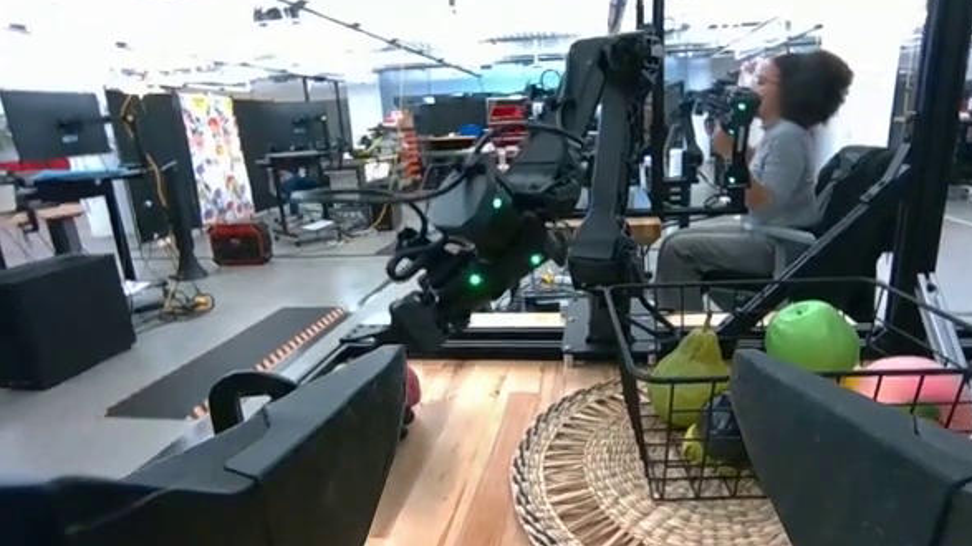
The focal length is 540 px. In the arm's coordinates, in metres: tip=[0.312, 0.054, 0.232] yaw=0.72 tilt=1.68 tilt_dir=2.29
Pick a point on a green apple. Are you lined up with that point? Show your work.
Green apple: at (810, 336)
Spot straight below the gripper: below the image
Gap right in the image ≈ 0.229 m
Gap up in the image ≈ 0.350 m
Image right, in the arm's axes = (cos(yaw), sin(yaw)) = (cos(0.72), sin(0.72)) = (0.752, 0.659)
Image up, in the arm's axes = (-sin(yaw), cos(yaw)) = (-0.659, 0.752)
Move = gap right × image right + gap up × image up = 0.229 × (0.752, 0.659) + 0.350 × (-0.659, 0.752) = (-0.058, 0.414) m
Goal = tip + move = (0.312, 0.054) + (-0.058, 0.414) = (0.254, 0.468) m
Length of the move = √((-0.058)² + 0.414²) = 0.418 m
Lined up (within 0.02 m)? 0.418 ≥ 0.02, so no
